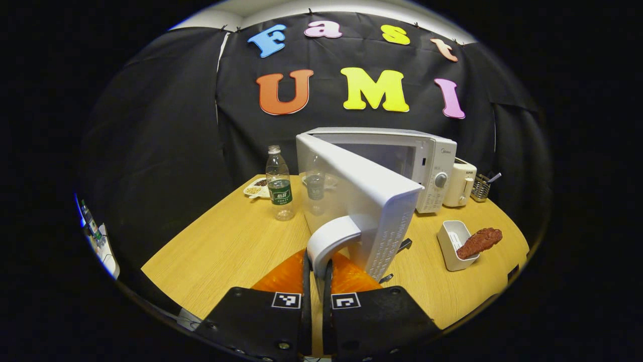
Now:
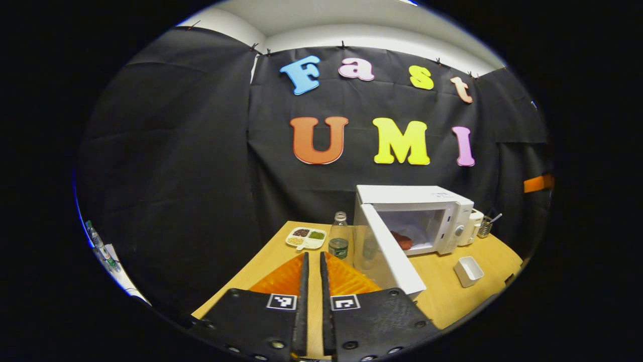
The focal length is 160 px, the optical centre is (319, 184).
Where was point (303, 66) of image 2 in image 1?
[270, 34]
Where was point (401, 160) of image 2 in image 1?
[374, 106]
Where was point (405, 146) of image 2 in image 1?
[379, 92]
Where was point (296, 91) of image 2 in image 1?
[262, 55]
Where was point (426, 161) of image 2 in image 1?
[404, 108]
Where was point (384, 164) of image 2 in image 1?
[355, 110]
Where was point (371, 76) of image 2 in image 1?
[339, 34]
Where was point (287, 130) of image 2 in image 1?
[254, 88]
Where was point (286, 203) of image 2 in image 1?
[256, 157]
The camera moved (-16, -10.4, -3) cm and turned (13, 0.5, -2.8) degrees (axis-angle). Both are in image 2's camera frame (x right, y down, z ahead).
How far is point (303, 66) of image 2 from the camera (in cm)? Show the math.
Match in image 1: (270, 34)
Lens distortion: too large to triangulate
Depth: about 76.1 cm
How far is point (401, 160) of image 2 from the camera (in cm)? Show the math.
Match in image 1: (374, 106)
Lens distortion: too large to triangulate
Depth: about 78.3 cm
